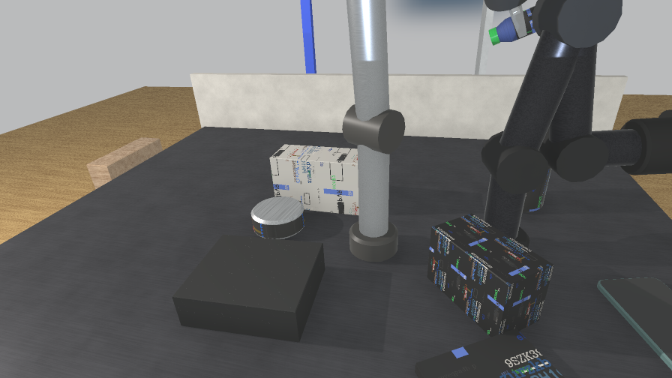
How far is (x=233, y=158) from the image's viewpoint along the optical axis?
2.947ft

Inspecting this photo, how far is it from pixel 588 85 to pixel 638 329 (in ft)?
0.877

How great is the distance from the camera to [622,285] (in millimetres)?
462

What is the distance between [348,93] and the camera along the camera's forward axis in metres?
0.971

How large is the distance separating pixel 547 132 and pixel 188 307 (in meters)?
0.489

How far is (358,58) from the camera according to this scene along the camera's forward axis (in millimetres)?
418

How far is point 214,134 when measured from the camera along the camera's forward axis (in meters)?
1.060

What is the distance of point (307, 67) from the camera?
81.11 inches

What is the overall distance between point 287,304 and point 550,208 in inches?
18.95

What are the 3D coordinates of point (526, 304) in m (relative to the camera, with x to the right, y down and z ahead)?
(0.201, 0.122, 0.402)

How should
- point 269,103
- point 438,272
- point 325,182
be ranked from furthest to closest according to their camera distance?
point 269,103
point 325,182
point 438,272

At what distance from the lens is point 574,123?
43.9 cm

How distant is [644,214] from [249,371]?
2.108 ft

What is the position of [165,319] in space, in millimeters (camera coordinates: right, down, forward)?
(-205, 157, 457)

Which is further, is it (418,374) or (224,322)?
(224,322)

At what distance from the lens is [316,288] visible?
484mm

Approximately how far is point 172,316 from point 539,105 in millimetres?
492

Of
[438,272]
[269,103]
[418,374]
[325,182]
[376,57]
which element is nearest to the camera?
[418,374]

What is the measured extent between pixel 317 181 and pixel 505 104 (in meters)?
0.525

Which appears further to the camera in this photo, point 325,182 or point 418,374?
point 325,182

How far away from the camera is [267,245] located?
50.3 centimetres

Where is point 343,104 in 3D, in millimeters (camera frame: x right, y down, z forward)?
(20, -219, 988)
